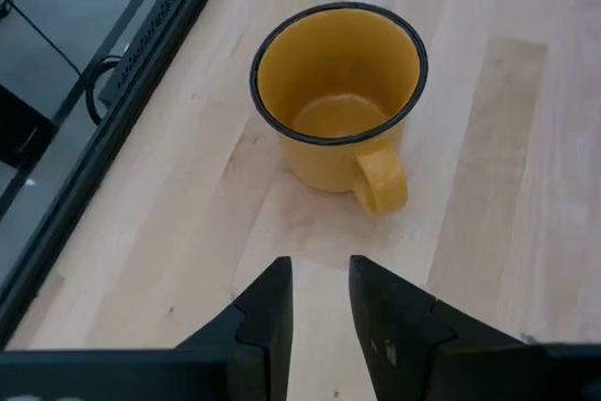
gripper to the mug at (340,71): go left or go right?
right

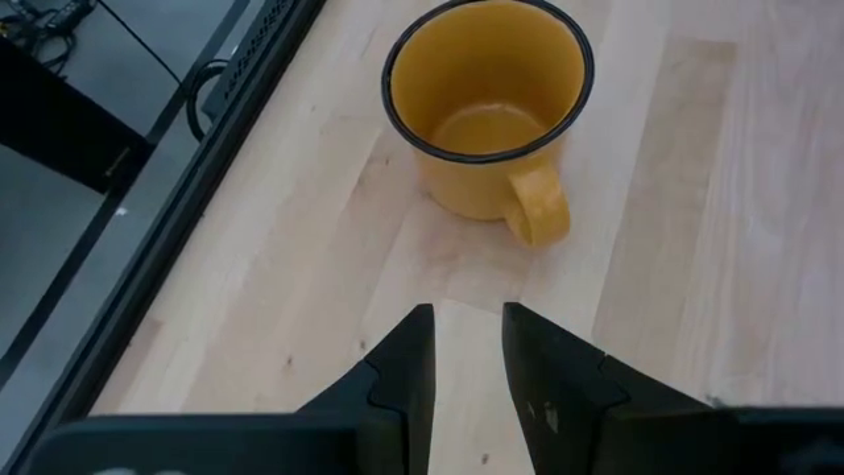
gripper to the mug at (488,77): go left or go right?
right

